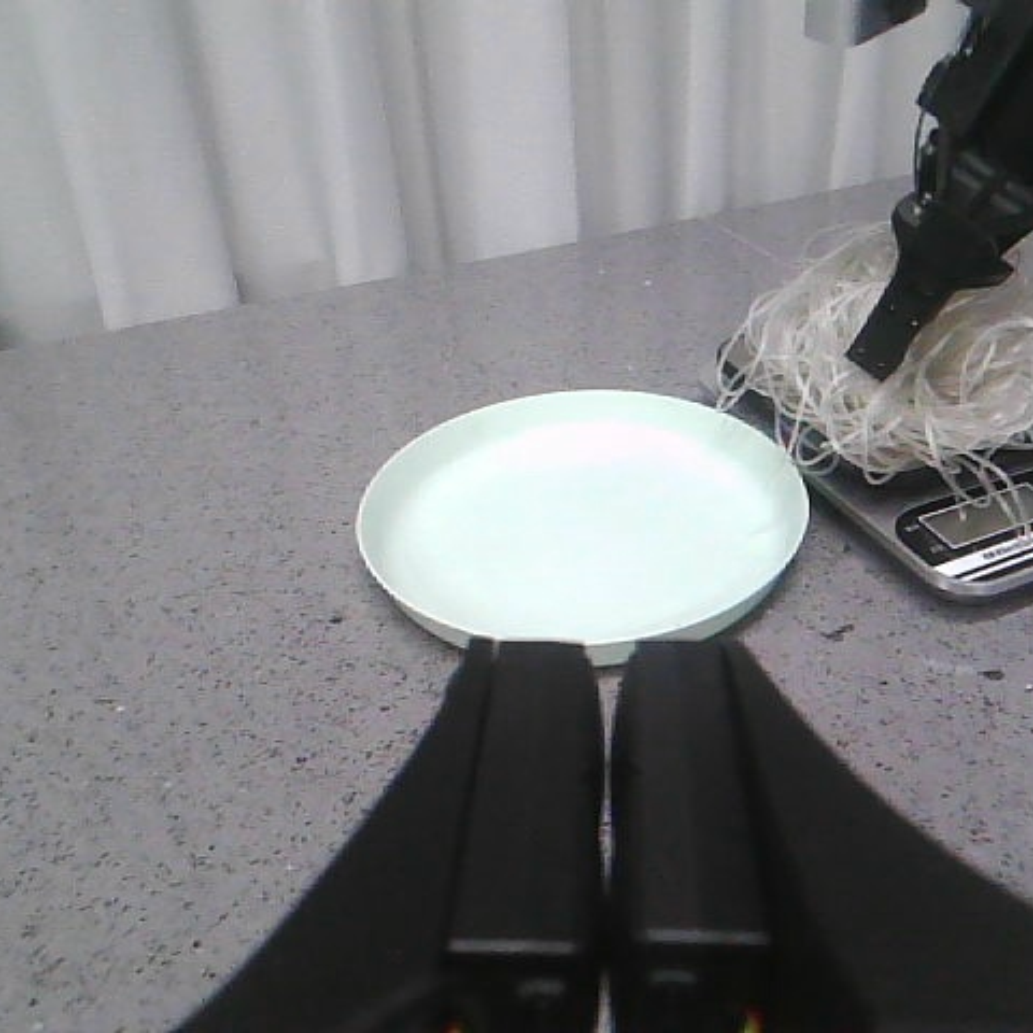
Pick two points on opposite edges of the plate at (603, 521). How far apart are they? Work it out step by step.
Physical span ≈ 18.4 cm
Edge pixels: (365, 493), (796, 552)
Apparent span = √((796 - 365)² + (552 - 493)²) = 435 px
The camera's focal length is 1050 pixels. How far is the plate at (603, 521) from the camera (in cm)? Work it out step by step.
Depth = focal length · physical span / apparent span = 1050 · 18.4 / 435 = 44.4 cm
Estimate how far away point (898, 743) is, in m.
0.34
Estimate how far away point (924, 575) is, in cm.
38.6
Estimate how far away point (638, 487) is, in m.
0.47
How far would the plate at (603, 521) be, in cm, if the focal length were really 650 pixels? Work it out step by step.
Depth = focal length · physical span / apparent span = 650 · 18.4 / 435 = 27.5 cm
